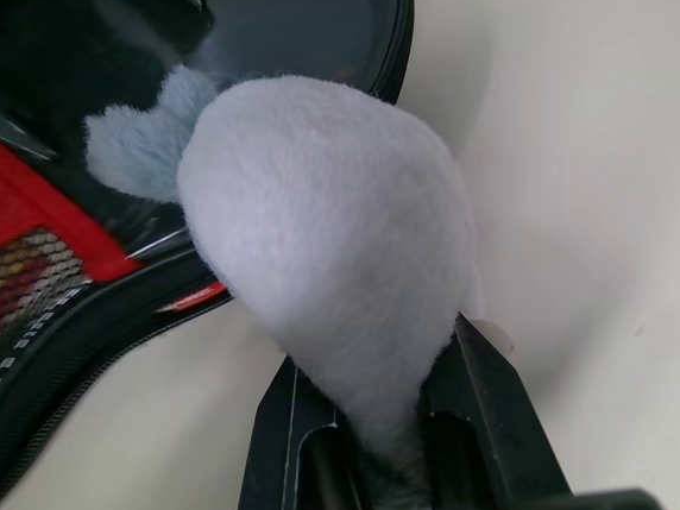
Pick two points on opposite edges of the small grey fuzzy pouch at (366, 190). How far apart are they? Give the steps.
True size ≈ 3.8 cm
Edge pixels: (250, 307), (430, 128)
Apparent size = √((430 - 250)² + (307 - 128)²) = 254 px
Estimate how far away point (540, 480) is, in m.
0.06
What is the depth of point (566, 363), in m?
0.14
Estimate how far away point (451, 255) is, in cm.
6.8
